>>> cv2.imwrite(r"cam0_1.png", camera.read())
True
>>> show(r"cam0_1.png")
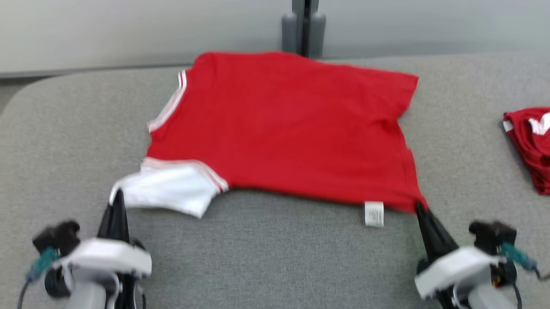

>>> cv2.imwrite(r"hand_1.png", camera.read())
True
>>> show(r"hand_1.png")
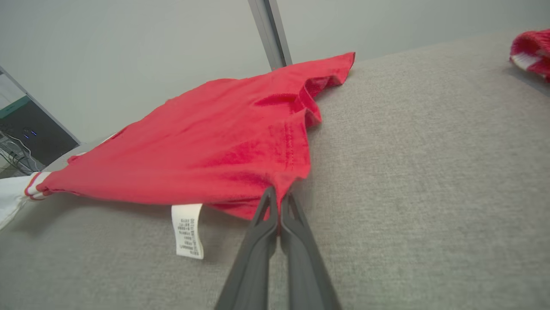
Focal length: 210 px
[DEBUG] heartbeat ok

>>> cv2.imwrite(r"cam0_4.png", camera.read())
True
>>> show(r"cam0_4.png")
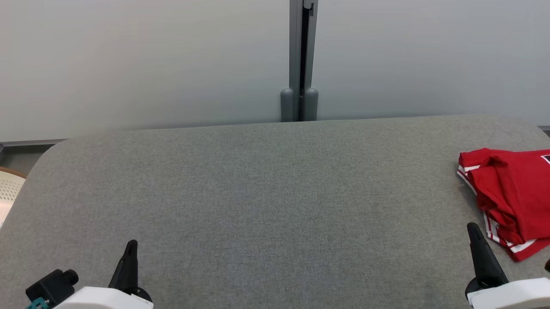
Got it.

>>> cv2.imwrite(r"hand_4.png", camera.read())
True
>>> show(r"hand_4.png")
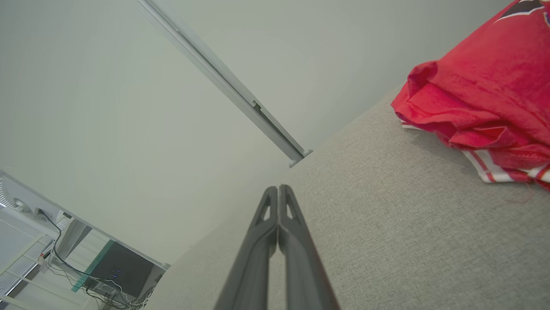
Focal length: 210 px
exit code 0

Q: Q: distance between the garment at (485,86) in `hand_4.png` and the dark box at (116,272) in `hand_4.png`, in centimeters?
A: 251 cm
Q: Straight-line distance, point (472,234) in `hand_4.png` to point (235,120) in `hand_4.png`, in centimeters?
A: 71 cm
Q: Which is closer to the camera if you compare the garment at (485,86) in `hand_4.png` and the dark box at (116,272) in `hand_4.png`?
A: The garment
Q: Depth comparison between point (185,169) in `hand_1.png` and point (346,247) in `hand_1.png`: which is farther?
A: Point (185,169) in `hand_1.png`
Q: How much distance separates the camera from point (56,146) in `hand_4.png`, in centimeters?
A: 82 cm
